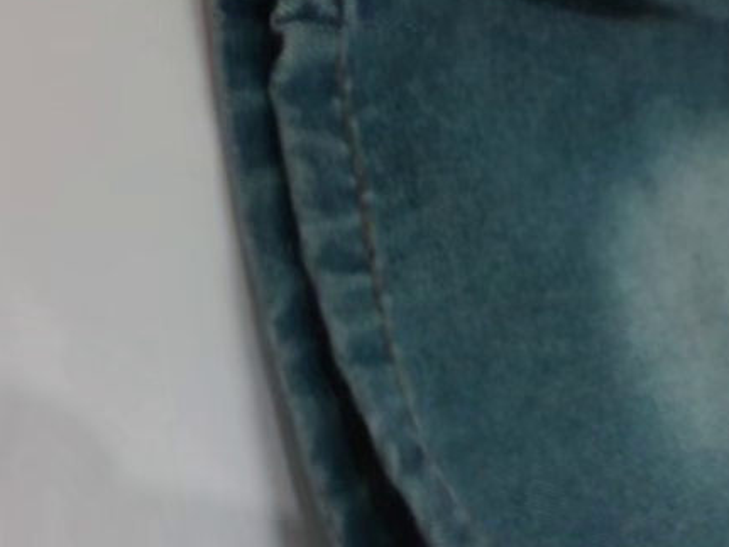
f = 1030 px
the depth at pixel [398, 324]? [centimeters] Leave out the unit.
19.6
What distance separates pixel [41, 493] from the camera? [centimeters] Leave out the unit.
15.5
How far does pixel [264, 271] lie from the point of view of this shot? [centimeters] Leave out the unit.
18.2
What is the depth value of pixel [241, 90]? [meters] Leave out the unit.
0.181
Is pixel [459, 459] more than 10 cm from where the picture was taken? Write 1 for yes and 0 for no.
1
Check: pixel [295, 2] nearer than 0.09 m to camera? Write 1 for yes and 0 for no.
0
